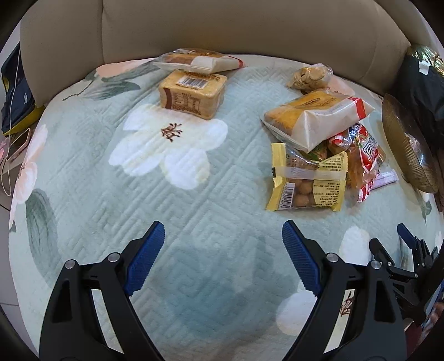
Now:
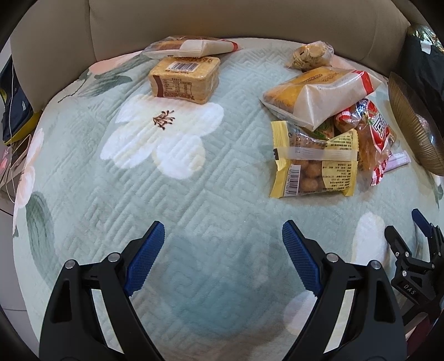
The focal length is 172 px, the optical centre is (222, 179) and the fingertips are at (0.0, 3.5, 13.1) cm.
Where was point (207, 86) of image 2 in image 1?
[214, 103]
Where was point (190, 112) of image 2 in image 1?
[196, 126]
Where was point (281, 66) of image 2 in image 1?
[282, 86]
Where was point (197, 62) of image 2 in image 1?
[206, 78]
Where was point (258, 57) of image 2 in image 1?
[261, 76]
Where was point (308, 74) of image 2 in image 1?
[307, 96]
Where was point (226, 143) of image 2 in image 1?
[229, 159]
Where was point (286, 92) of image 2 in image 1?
[285, 114]
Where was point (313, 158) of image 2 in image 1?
[306, 177]
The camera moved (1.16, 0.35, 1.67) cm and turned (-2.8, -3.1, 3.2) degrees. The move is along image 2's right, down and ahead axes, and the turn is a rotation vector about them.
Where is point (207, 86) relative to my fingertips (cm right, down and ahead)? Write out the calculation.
Same point in image 1: (214, 103)
Lens distortion: large, but it has little effect on this depth
Without the rotation = (214, 103) rotated by (2.8, 3.1, -3.2) degrees = (219, 93)
Disparity in x = 219 − 207 = 12 px
Pixels from centre = 219 − 222 = -3 px
Depth = (focal length × move right − pixels from centre × move ahead) / disparity = (172 × 1.16 − (-3) × 1.67) / 12 = (199.52 − (-5.01)) / 12 = 204.53 / 12 = 17.0 cm
Right of the camera ≈ -1.6 cm
Down from the camera ≈ -10.2 cm
Offset = (right, down, depth) − fingertips = (-1.6, -10.2, 17.0) − (0.0, 3.5, 13.1) = (-1.6, -13.7, 3.9) cm
Between the fingers? no
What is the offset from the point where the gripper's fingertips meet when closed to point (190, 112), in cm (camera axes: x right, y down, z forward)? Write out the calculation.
Same point in image 1: (196, 126)
Lens distortion: too large to triangulate
Depth by eye ≈ 17.4 cm
Right of the camera ≈ -3.5 cm
Down from the camera ≈ -7.3 cm
Offset = (right, down, depth) − fingertips = (-3.5, -7.3, 17.4) − (0.0, 3.5, 13.1) = (-3.5, -10.8, 4.3) cm
Between the fingers? no
